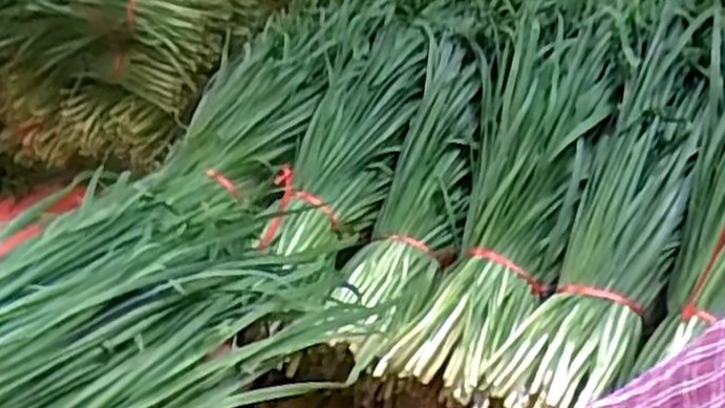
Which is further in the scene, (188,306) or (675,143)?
(675,143)

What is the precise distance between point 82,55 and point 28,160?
0.281 meters

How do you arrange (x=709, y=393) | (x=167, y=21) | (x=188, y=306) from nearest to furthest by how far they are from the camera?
(x=709, y=393) → (x=188, y=306) → (x=167, y=21)

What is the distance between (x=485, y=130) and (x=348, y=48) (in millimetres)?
268

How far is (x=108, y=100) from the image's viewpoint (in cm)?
153.7

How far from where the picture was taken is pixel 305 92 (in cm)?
98.2

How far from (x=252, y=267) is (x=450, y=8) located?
465mm

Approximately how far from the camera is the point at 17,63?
1550 mm

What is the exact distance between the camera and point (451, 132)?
0.865 m

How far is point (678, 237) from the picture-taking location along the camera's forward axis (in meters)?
0.728

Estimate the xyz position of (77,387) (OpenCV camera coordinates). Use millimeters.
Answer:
(-190, 122, 567)

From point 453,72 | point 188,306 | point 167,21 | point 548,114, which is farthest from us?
point 167,21

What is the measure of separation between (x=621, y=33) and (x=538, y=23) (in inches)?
3.36

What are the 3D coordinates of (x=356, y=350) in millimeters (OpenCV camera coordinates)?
(-5, 131, 750)

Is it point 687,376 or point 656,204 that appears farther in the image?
point 656,204

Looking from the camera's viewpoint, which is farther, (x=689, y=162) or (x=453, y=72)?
(x=453, y=72)

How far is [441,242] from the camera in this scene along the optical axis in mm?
820

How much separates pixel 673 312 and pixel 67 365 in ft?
1.533

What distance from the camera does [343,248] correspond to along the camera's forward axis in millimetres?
826

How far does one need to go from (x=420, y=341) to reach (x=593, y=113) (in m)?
0.283

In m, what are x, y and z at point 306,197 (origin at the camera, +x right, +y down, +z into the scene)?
(-0.057, -0.007, 0.858)

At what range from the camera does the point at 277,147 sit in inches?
36.91

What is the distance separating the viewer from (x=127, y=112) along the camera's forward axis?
149.4 cm
